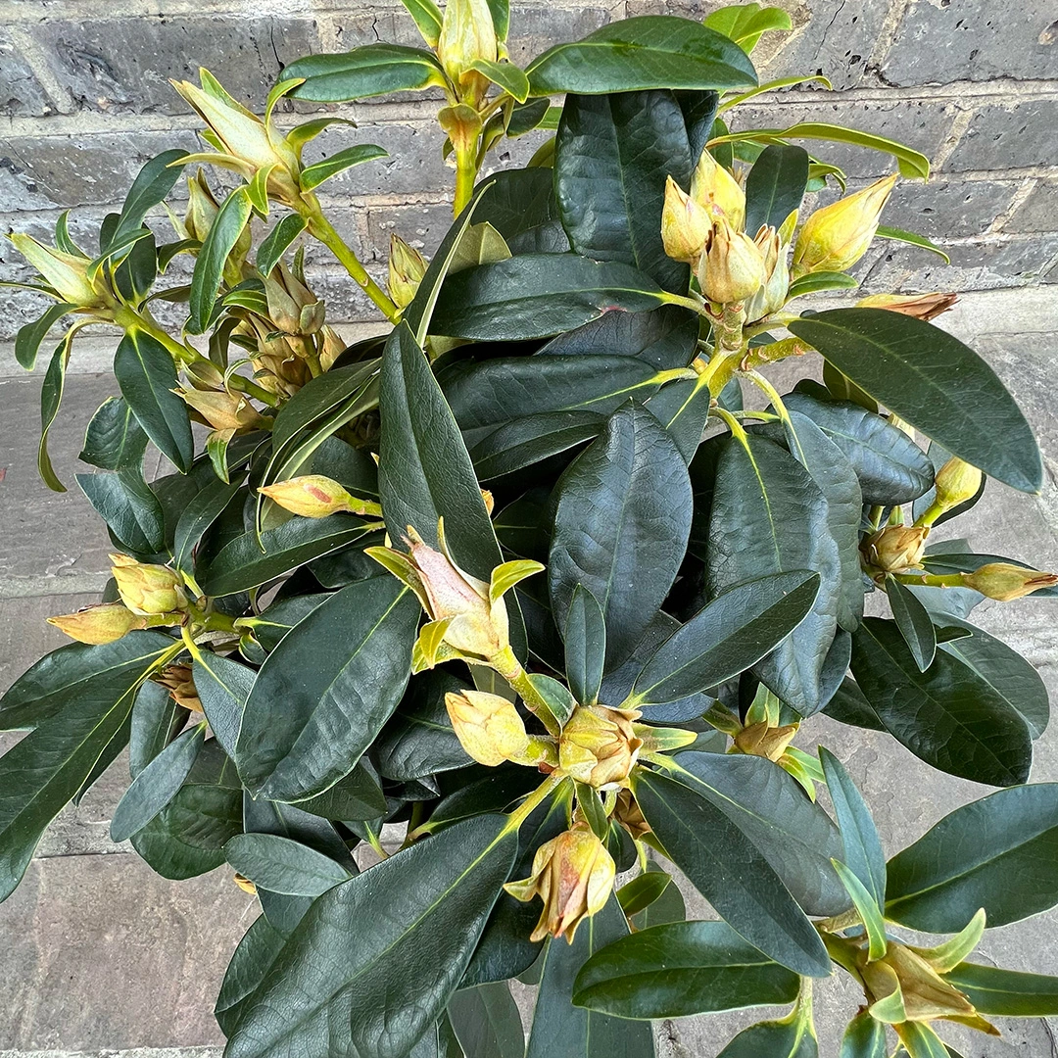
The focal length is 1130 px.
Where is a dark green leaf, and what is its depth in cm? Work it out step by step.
Location: (430, 466)
Endpoints: (388, 343), (521, 653)
Size in the image = √((521 − 388)² + (653 − 343)²) = 337 px
Actual size ≈ 11.7 cm
Depth = focal length × actual size ÷ size in the image = 1130 × 11.7 ÷ 337 = 39.2 cm
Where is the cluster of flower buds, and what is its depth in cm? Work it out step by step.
Location: (454, 601)
Endpoints: (393, 548), (504, 651)
Size in the image = √((504 − 393)² + (651 − 548)²) = 151 px
Actual size ≈ 4.7 cm
Depth = focal length × actual size ÷ size in the image = 1130 × 4.7 ÷ 151 = 35.2 cm
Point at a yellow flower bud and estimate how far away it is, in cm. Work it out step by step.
Location: (316, 498)
Endpoints: (259, 489), (381, 509)
Size in the image = √((381 − 259)² + (509 − 489)²) = 124 px
Actual size ≈ 4.6 cm
Depth = focal length × actual size ÷ size in the image = 1130 × 4.6 ÷ 124 = 41.9 cm
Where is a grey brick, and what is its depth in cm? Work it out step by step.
Location: (167, 55)
Endpoints: (52, 64), (316, 49)
Size in the image = √((316 − 52)² + (64 − 49)²) = 264 px
Actual size ≈ 21.5 cm
Depth = focal length × actual size ÷ size in the image = 1130 × 21.5 ÷ 264 = 92.0 cm
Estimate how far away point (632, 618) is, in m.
0.421
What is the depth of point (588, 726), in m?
0.385
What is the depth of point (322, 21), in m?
0.895
